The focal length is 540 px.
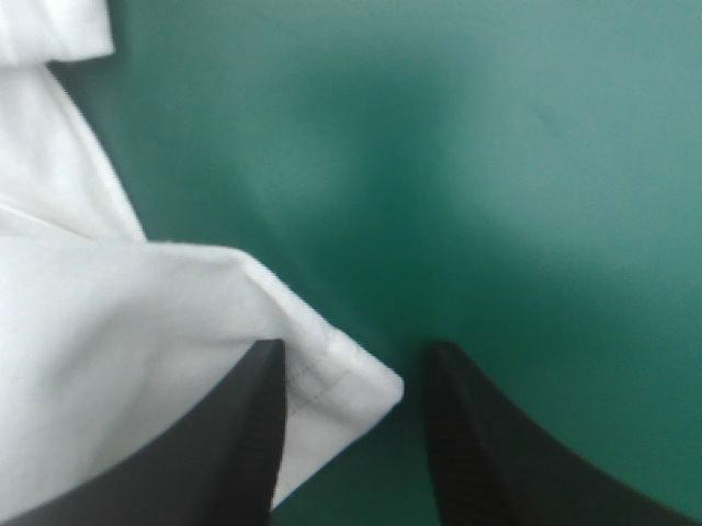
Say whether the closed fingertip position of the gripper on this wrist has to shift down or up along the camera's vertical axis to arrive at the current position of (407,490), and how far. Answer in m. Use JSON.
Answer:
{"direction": "down", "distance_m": 0.028}

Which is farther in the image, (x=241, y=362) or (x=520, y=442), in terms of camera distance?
(x=241, y=362)

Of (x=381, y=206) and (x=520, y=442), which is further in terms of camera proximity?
(x=381, y=206)

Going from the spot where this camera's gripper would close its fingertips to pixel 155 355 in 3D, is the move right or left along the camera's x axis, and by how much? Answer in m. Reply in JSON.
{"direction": "left", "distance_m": 0.040}

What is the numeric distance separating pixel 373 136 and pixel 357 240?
22 mm

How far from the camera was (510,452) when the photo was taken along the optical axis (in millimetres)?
77

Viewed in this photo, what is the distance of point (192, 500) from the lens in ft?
0.207

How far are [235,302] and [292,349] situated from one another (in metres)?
0.016

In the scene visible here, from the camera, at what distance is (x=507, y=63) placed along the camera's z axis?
0.101 meters

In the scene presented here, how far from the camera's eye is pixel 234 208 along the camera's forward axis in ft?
0.374

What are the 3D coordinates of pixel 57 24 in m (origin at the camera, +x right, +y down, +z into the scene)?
(-0.052, -0.038, 0.098)

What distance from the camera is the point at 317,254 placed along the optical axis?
0.379 feet

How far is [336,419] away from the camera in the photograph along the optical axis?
0.407 feet

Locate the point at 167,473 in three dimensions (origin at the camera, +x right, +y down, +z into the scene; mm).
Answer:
(-23, 30, 70)

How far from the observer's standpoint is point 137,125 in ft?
0.363

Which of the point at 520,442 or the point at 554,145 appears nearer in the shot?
the point at 520,442

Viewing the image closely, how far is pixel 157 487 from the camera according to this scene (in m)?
0.067

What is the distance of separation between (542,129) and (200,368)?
84mm

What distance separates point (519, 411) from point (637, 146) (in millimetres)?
55

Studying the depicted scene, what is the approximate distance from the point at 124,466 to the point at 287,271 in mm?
53

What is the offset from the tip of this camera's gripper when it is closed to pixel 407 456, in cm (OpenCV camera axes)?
(1.2, 1.9, 0.6)

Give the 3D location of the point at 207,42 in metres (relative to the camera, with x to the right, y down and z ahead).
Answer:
(-0.027, -0.038, 0.105)

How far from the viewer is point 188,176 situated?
0.113 m

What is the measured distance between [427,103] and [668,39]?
43 millimetres

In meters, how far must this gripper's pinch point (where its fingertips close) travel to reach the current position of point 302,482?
0.030
